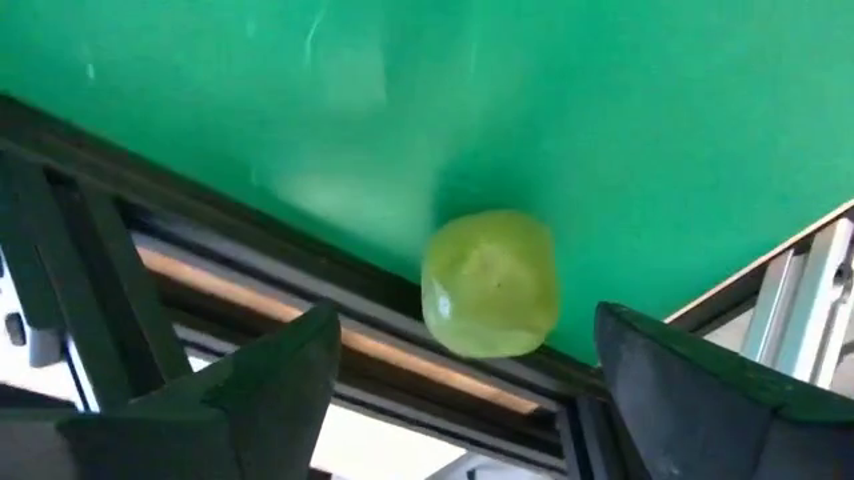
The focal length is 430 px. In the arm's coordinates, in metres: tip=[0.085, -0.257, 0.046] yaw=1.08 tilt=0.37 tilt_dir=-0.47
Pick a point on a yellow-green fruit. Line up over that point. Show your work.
Yellow-green fruit: pixel (490, 283)
Going straight down, the gripper lands at: (464, 252)
Gap right in the picture ≈ 0.008 m
Gap up in the picture ≈ -0.006 m
Picture right, in the arm's axes = (cos(yaw), sin(yaw)) = (cos(1.08), sin(1.08)) = (0.471, 0.882)
Picture up, in the arm's axes = (-sin(yaw), cos(yaw)) = (-0.882, 0.471)
Move = gap right × picture right + gap up × picture up = 0.008 × (0.471, 0.882) + (-0.006) × (-0.882, 0.471) = (0.009, 0.004) m
New position = tip + move = (0.085, -0.257) + (0.009, 0.004) = (0.094, -0.253) m
Length of the move = √(0.009² + 0.004²) = 0.010 m
Lined up before moving (within 0.02 m)? 0.010 < 0.02, so yes
